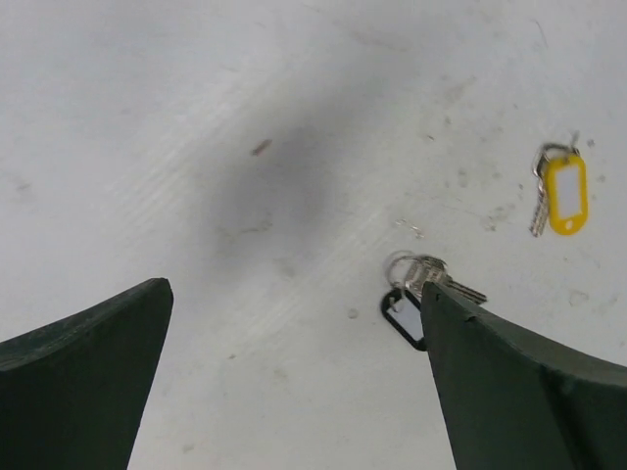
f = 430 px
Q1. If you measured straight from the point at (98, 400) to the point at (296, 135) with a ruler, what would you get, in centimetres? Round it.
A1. Somewhere around 16 cm.

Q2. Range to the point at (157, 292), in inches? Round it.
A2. That's 5 in.

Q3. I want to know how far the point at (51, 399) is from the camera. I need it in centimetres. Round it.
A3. It's 8 cm away.

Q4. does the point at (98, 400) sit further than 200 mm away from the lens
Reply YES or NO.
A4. NO.

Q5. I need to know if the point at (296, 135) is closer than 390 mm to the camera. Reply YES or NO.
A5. YES.

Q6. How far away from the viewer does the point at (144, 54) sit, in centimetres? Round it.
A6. Close to 21 cm.

